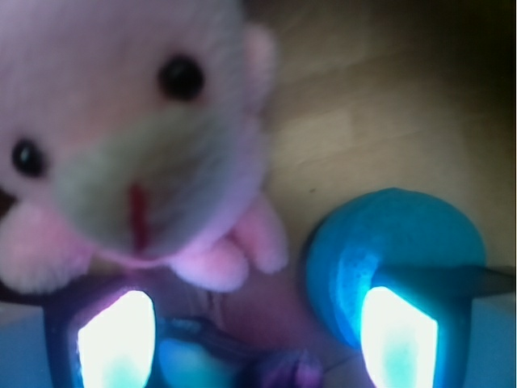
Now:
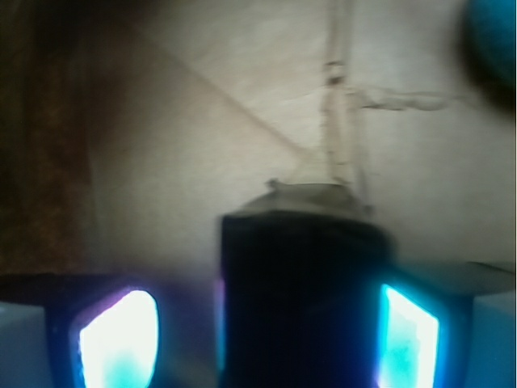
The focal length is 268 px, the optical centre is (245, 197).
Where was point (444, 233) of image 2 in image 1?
out of view
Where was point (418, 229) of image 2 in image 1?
out of view
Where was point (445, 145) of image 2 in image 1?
out of view
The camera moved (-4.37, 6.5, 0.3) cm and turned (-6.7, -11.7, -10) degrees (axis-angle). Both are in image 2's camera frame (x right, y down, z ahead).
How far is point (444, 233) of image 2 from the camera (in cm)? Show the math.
In image 1: out of view, so can't triangulate
Depth by eye ~ 6.5 cm
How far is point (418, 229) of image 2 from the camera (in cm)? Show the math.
In image 1: out of view, so can't triangulate
Depth by eye ~ 6.6 cm
